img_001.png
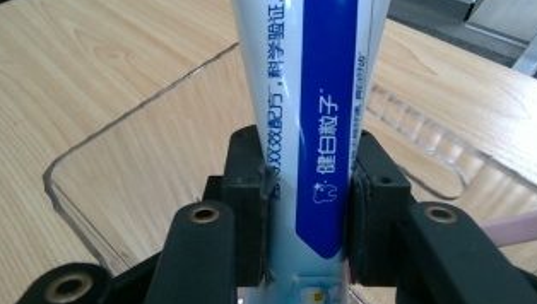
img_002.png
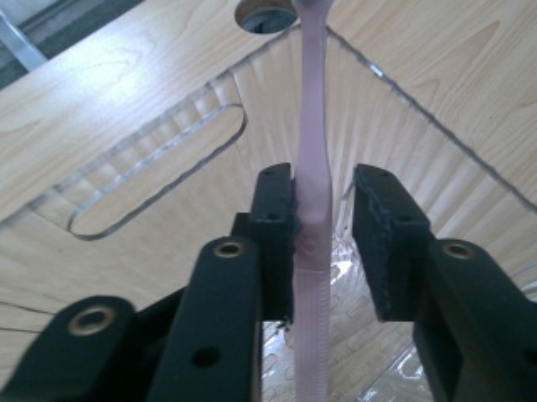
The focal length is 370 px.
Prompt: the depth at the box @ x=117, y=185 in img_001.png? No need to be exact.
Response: 23 cm

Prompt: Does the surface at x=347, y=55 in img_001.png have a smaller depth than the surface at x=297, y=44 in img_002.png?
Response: Yes

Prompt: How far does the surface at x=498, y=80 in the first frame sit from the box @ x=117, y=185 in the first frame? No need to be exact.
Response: 28 cm

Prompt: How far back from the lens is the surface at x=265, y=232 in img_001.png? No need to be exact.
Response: 8 cm

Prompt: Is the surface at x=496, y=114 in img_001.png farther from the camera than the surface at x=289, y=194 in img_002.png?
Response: Yes

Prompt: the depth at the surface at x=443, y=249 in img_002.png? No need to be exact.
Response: 7 cm

